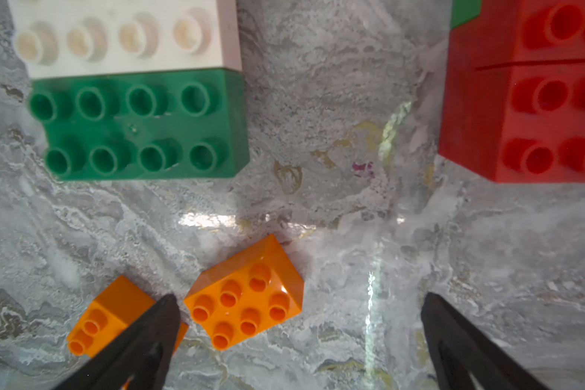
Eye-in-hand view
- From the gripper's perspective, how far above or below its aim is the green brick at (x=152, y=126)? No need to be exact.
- 0.06 meters up
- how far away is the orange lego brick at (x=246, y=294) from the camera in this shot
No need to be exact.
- 0.12 meters
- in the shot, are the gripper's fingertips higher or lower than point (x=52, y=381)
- higher
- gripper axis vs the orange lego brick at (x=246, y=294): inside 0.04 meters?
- yes
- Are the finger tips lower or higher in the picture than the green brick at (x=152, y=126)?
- lower
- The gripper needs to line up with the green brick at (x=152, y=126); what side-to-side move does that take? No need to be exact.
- 0.05 meters left
